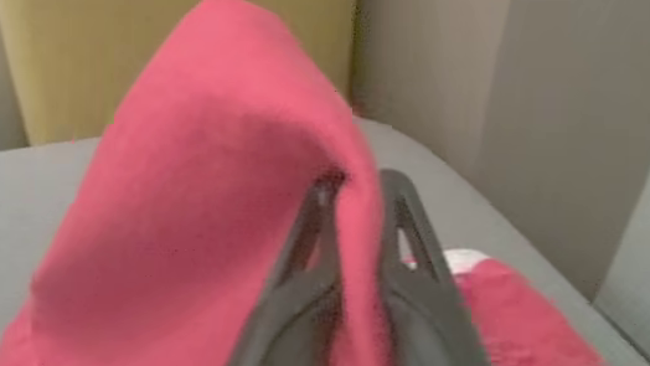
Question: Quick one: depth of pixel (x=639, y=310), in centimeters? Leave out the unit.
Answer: 59.8

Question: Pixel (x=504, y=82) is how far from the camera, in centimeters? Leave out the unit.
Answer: 42.9

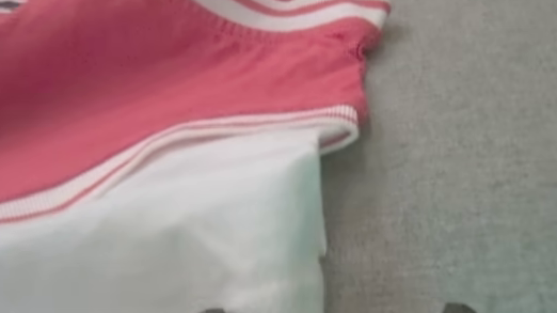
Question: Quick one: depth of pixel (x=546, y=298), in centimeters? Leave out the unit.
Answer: 10.1

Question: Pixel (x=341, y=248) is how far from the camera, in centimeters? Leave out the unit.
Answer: 12.5

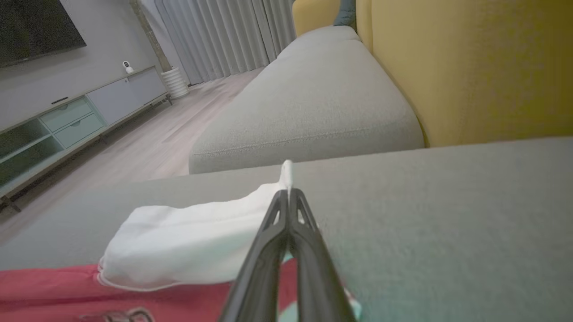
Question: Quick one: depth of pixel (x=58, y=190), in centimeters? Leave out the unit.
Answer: 151.7

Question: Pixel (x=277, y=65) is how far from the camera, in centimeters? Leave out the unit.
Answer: 105.2

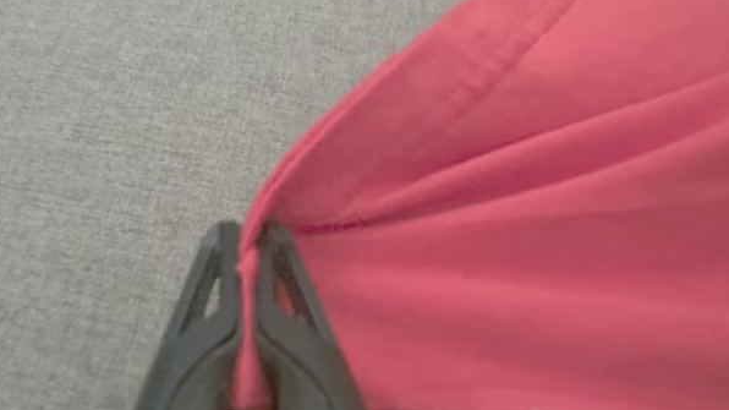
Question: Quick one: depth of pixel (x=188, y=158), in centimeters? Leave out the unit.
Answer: 13.4

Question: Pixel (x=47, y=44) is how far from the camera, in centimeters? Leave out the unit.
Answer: 14.7

